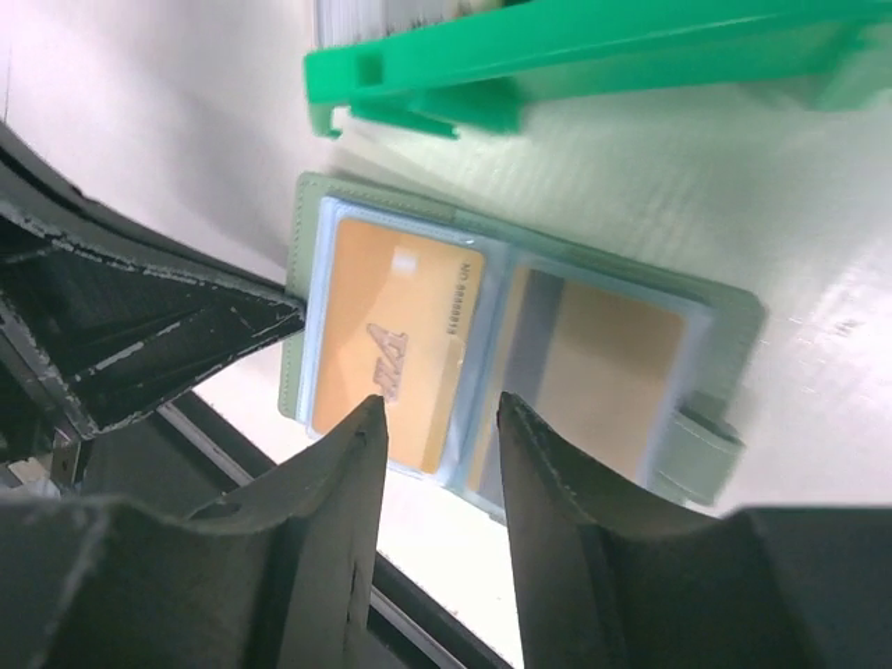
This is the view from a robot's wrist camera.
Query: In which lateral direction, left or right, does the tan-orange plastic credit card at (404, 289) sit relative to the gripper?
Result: Left.
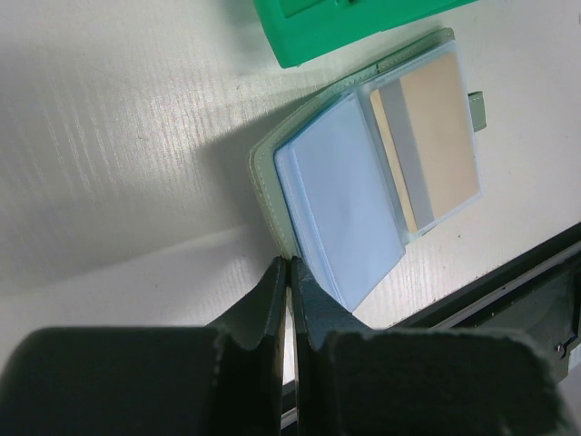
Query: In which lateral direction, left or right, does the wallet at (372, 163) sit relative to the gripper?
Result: Right.
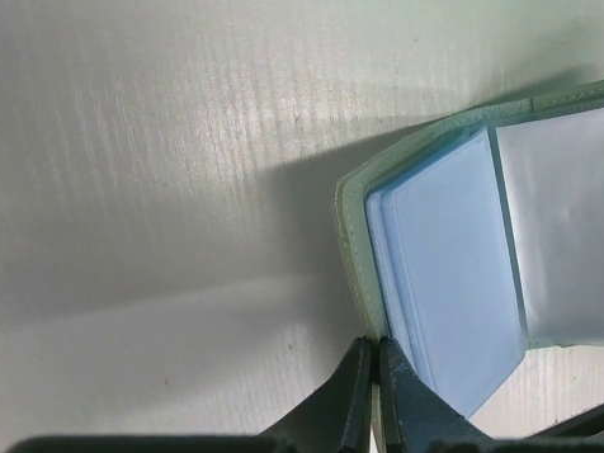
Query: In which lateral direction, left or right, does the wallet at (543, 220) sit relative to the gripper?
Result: Right.
